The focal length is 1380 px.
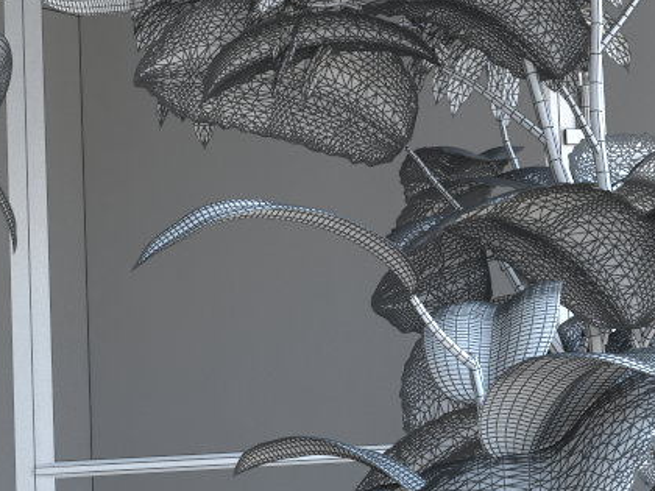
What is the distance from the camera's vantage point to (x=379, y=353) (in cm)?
764

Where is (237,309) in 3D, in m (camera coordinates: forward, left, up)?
(8.36, 0.54, -0.39)

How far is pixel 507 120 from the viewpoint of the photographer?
1.54 meters

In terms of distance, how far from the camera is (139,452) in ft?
29.0

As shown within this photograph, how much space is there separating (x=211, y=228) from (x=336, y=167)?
1041 mm

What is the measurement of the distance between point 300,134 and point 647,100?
5383 millimetres

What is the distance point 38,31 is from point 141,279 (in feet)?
23.1

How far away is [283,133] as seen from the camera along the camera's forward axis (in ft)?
5.07

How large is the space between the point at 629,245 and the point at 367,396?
657 cm

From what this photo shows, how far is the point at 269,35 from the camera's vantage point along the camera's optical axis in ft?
4.54

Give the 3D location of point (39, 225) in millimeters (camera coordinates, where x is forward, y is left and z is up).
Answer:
(1918, 395, 27)

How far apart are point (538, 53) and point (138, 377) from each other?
25.5 ft

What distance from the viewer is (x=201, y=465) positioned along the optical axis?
6.29ft

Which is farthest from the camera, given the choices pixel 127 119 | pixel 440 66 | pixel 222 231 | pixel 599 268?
pixel 127 119

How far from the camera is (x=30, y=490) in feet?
6.16

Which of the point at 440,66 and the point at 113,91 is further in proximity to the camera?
the point at 113,91

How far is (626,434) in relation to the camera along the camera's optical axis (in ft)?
2.30

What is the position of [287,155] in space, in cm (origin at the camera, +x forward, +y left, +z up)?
(815, 23, 53)

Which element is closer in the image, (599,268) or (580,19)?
(599,268)

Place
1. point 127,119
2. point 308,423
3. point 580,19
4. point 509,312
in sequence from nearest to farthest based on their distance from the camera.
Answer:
point 509,312 < point 580,19 < point 308,423 < point 127,119

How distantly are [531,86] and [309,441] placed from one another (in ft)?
1.94

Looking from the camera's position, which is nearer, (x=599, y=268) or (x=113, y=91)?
(x=599, y=268)

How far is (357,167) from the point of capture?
781 centimetres
